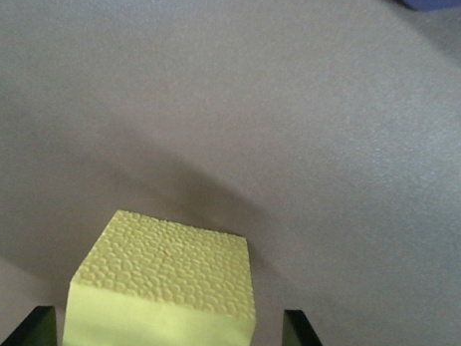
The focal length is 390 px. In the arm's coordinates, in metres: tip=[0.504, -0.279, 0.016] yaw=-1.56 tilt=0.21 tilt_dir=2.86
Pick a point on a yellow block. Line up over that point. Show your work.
Yellow block: pixel (161, 313)
Spot straight below the gripper: (170, 328)
Offset right in the picture: about 0.003 m
Offset up in the picture: about 0.034 m
Picture right, in the arm's axes = (cos(yaw), sin(yaw)) = (cos(-1.56), sin(-1.56)) = (0.011, -1.000)
Picture up, in the arm's axes = (-sin(yaw), cos(yaw)) = (1.000, 0.011)
Move = offset right * picture right + offset up * picture up = 0.003 * (0.011, -1.000) + 0.034 * (1.000, 0.011) = (0.034, -0.003) m
Goal = tip + move = (0.504, -0.279) + (0.034, -0.003) = (0.538, -0.282) m
Distance to move = sqrt(0.034^2 + (-0.003)^2) = 0.034 m
Lined up before moving (within 0.02 m)? 0.034 >= 0.02, so no
